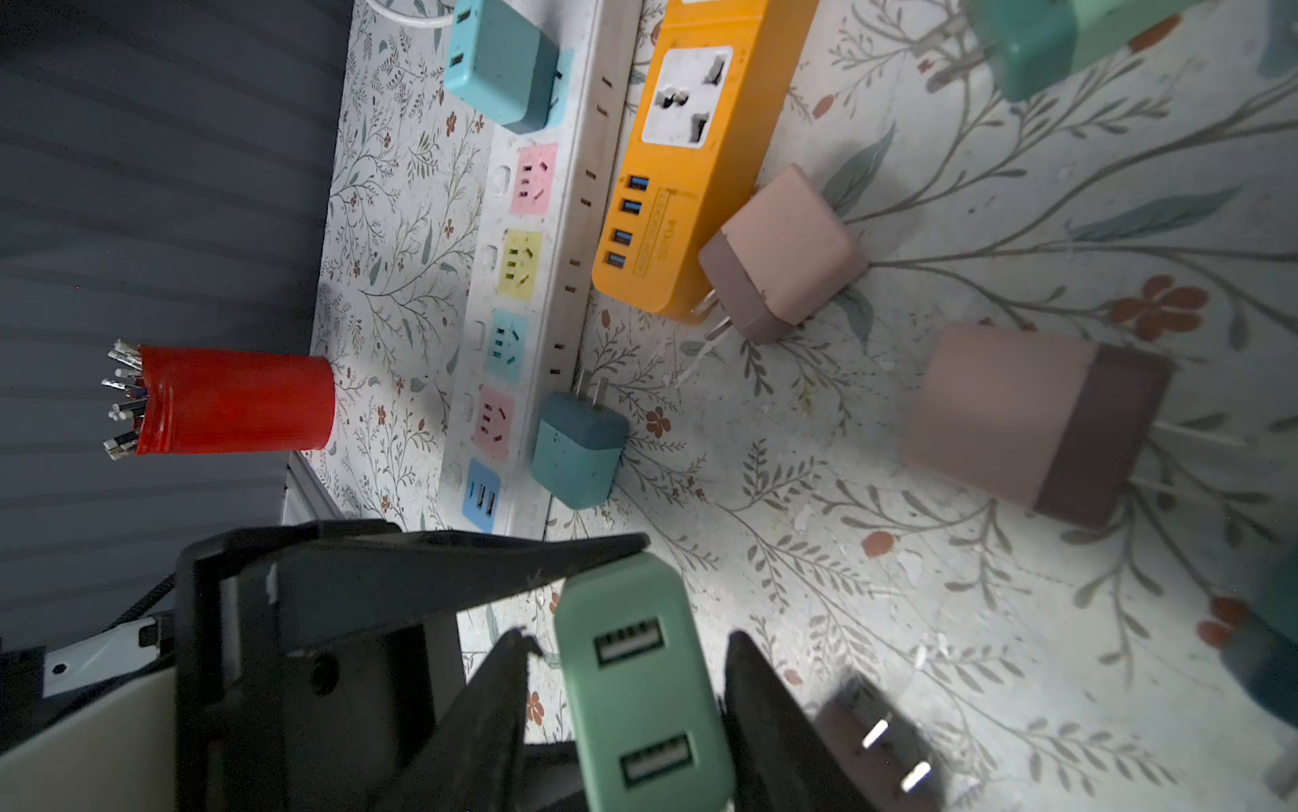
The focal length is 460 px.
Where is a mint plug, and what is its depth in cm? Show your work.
Pixel: (643, 703)
Opposite edges: (569, 704), (708, 675)
Apparent span = √((708 - 569)² + (704 - 675)²) = 142 px
Physical span ≈ 2.5 cm
Depth = focal length · physical span / apparent span = 460 · 2.5 / 142 = 8.1 cm
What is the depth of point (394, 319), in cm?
42.5
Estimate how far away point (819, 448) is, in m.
0.173
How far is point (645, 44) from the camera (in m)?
0.236
